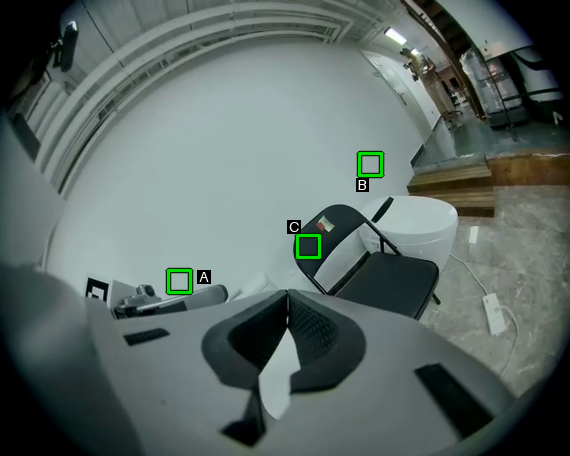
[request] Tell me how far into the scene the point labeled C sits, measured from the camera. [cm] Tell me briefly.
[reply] Depth: 64.5 centimeters.
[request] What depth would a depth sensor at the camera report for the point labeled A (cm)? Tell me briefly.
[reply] The camera is 78.2 centimeters from the point labeled A.
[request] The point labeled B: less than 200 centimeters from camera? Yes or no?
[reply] yes
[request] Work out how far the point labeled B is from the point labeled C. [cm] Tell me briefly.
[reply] roughly 115.0 centimeters
